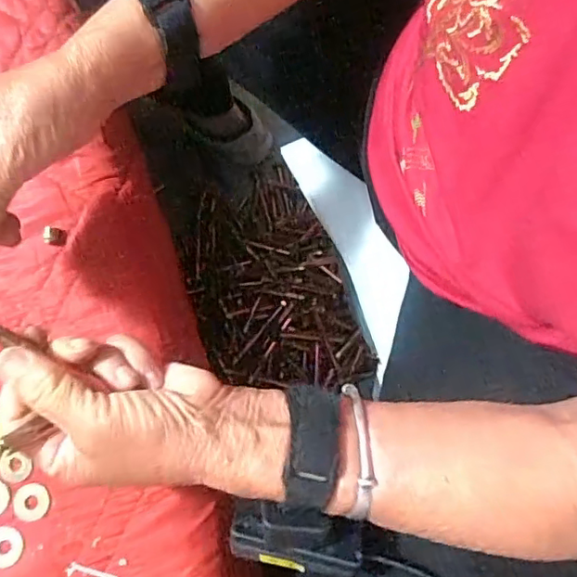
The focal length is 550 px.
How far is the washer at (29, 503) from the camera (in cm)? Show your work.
Opposite edges: (31, 483), (31, 522)
Actual size ≈ 2.4 cm
Size in the image = 522 − 483 = 39 px
Depth = focal length × actual size / size in the image = 550 × 2.4 / 39 = 33.8 cm
